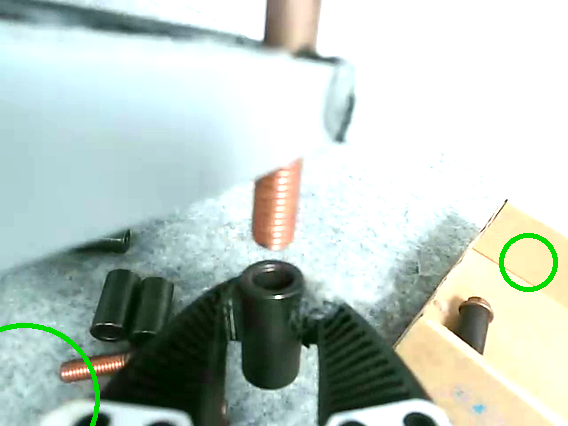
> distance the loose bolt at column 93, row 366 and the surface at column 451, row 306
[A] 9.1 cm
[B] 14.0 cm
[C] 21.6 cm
C
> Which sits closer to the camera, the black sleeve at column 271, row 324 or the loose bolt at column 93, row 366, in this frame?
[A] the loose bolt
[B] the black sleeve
B
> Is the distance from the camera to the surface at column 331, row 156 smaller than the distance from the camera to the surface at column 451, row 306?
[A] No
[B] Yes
A
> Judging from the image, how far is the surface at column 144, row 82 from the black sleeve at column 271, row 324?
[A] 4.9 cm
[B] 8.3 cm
B
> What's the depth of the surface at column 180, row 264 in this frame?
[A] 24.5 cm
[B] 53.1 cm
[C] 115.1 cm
A
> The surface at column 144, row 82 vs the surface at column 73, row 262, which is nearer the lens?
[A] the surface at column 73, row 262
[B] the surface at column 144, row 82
B
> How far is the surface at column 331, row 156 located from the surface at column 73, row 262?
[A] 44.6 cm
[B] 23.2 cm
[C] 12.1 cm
B
